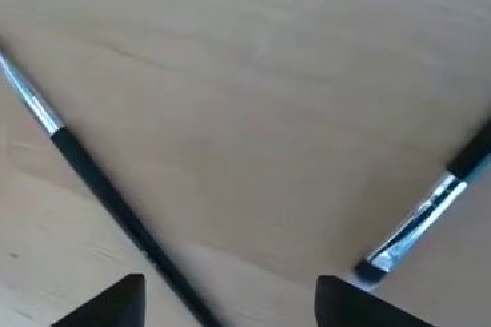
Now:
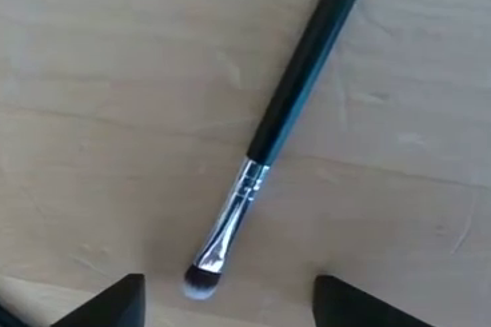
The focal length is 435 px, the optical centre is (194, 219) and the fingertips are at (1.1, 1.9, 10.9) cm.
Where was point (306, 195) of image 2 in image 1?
out of view
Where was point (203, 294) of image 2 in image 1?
[366, 286]
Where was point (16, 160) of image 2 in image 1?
[224, 138]
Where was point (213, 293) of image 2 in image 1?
[376, 287]
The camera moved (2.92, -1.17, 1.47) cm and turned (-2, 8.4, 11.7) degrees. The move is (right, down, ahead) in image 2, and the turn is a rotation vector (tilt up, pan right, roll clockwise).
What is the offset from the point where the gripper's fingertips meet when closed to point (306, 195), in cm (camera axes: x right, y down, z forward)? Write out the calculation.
In image 1: out of view, so can't triangulate
Estimated depth ≈ 9.7 cm
Right of the camera = (x − centre x) × depth / focal length = (306 − 194) × 9.7 / 435 = 2.5 cm
Down from the camera = (y − centre y) × depth / focal length = (195 − 219) × 9.7 / 435 = -0.5 cm
From the fingertips = (right, down, depth) − fingertips = (2.5, -0.5, 9.7) − (1.1, 1.9, 10.9) = (1.4, -2.4, -1.2) cm
If I closed now, would that point be between the fingertips? no
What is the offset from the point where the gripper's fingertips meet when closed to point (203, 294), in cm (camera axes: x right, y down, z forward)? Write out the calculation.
In image 1: (366, 286)
Lens distortion: small
Without the rotation = (366, 286) rotated by (2, -8.4, -11.7) degrees = (304, 240)
Disparity in x = 304 − 203 = 101 px
Pixels from centre = 304 − 194 = 110 px
Depth = (focal length × move right − pixels from centre × move ahead) / disparity = (435 × 2.92 − 110 × 1.47) / 101 = (1270.2 − 161.7) / 101 = 1108.5 / 101 = 11.0 cm
Right of the camera = (x − centre x) × depth / focal length = (203 − 194) × 11.0 / 435 = 0.2 cm
Down from the camera = (y − centre y) × depth / focal length = (294 − 219) × 11.0 / 435 = 1.9 cm
From the fingertips = (right, down, depth) − fingertips = (0.2, 1.9, 11.0) − (1.1, 1.9, 10.9) = (-0.9, 0.0, 0.1) cm
If I closed now, would that point be between the fingertips? yes
